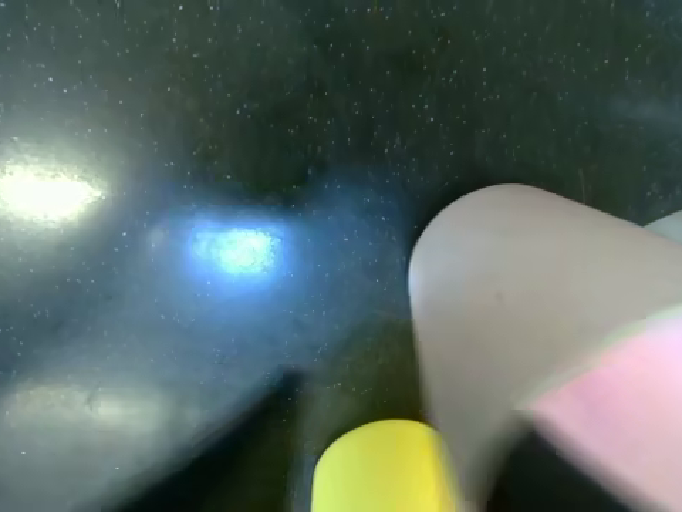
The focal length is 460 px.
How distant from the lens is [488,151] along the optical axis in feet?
0.442

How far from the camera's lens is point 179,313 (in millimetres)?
141

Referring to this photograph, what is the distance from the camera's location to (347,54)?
0.382ft

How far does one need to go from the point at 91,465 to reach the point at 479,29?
7.22 inches

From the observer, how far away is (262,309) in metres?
0.145

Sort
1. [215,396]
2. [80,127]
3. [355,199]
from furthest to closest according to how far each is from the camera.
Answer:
[215,396]
[355,199]
[80,127]

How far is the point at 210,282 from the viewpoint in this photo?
13.8 cm

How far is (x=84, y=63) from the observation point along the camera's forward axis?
10.7 centimetres

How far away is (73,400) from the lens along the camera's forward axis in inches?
5.80

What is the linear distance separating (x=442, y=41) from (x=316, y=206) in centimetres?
5.5

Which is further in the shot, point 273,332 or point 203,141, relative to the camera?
point 273,332

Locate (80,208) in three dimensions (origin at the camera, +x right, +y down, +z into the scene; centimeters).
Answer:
(-6.7, -1.2, 12.2)

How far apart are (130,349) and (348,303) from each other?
6.8cm

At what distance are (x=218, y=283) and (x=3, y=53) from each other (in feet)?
0.240

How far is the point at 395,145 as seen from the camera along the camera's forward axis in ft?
0.424

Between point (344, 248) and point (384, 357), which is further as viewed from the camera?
point (384, 357)

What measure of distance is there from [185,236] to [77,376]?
58 millimetres

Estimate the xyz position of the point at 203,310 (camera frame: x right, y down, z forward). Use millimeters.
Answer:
(-41, 17, 142)

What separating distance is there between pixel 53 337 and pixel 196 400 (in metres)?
0.047

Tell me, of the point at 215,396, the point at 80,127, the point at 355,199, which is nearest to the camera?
the point at 80,127

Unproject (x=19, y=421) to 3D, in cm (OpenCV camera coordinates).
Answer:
(-10.0, 5.2, 14.7)

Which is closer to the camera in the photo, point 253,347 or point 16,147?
point 16,147

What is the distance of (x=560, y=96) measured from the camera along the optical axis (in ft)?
0.428
